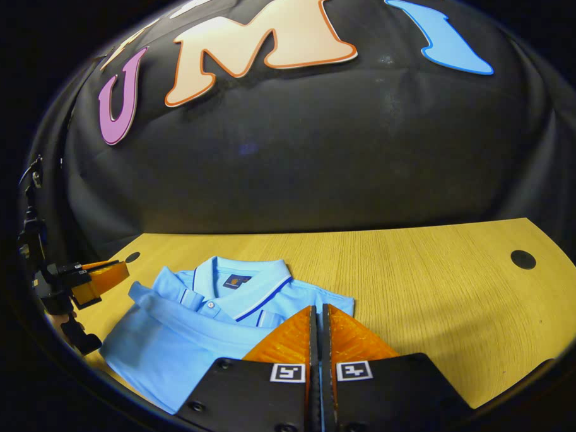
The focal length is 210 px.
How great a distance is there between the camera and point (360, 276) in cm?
24.3

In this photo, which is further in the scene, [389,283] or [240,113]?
[240,113]

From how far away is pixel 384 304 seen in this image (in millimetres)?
187

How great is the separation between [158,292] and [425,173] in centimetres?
51.3

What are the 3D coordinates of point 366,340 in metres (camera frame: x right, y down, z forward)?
(0.038, 0.076, 0.082)

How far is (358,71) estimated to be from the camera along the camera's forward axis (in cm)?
22.3

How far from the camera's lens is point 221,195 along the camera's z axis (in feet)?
1.278

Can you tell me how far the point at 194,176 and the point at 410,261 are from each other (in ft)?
1.390

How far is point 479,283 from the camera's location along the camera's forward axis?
0.502ft

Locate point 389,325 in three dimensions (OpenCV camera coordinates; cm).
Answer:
(9.9, 12.7, 15.8)

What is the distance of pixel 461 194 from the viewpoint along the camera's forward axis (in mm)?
271

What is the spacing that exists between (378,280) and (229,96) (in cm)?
40.1

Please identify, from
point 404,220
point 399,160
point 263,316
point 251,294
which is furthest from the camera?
point 404,220

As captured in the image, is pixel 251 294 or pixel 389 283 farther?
pixel 251 294

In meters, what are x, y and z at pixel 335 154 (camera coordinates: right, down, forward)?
(0.073, -0.111, 0.301)

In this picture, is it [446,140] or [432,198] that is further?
[432,198]

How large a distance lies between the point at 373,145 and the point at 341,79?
135 millimetres

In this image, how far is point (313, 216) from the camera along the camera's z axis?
1.216 feet

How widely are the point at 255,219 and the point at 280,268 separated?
0.155m

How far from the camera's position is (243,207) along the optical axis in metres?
0.395

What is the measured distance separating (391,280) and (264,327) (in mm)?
169

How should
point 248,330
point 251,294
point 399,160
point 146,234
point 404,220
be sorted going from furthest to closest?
point 146,234 > point 404,220 > point 399,160 > point 251,294 > point 248,330

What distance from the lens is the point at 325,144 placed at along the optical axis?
296 mm
